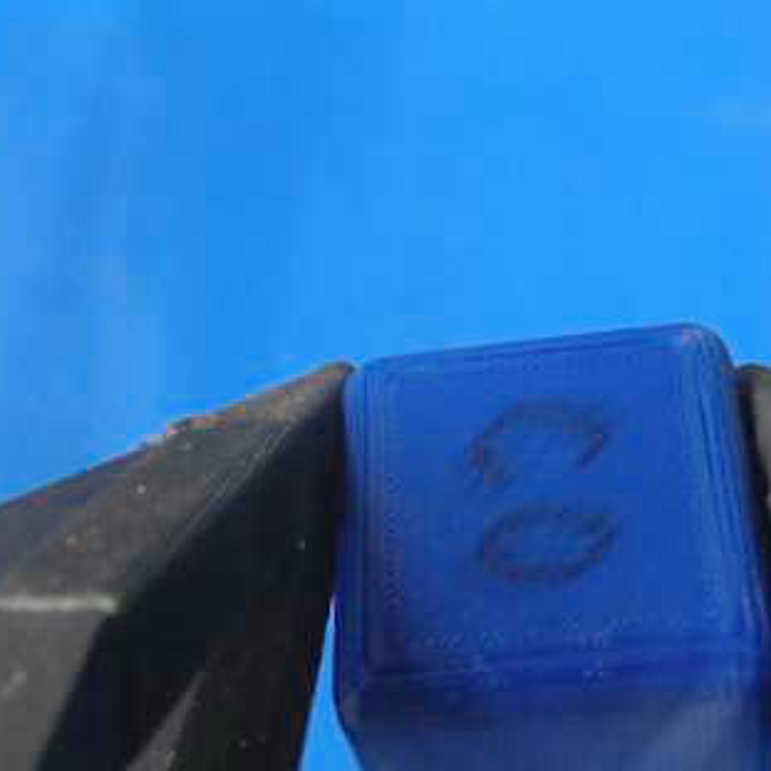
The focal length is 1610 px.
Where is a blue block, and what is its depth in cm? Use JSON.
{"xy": [559, 648], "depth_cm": 13.0}
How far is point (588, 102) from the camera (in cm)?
48.3
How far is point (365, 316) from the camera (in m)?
0.45
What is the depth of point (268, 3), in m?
0.49
